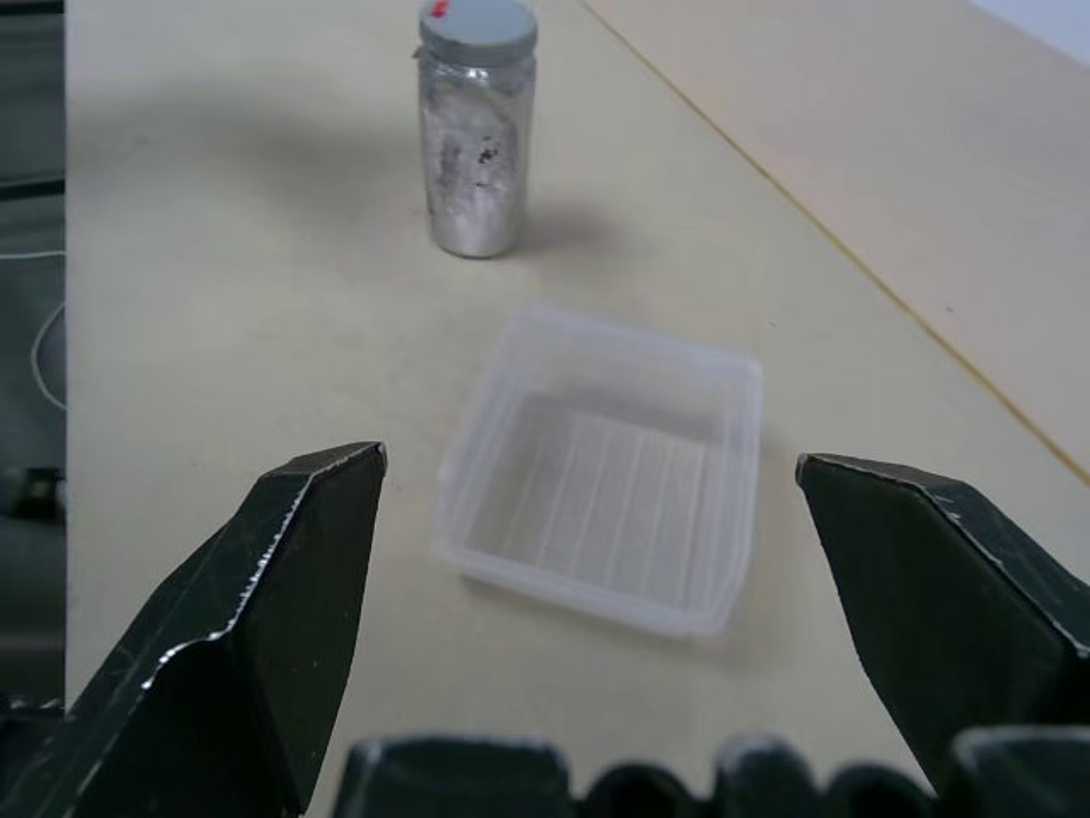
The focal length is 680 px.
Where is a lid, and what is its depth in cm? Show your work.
Location: (467, 33)
Edges: (421, 33), (535, 33)
Apparent size = 535 - 421 = 114 px
Actual size ≈ 4.8 cm
Distance from the camera = focal length · actual size / apparent size = 680 · 4.8 / 114 = 28.6 cm
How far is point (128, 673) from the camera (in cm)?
5.6
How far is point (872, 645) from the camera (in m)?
0.08
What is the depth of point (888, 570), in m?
0.08
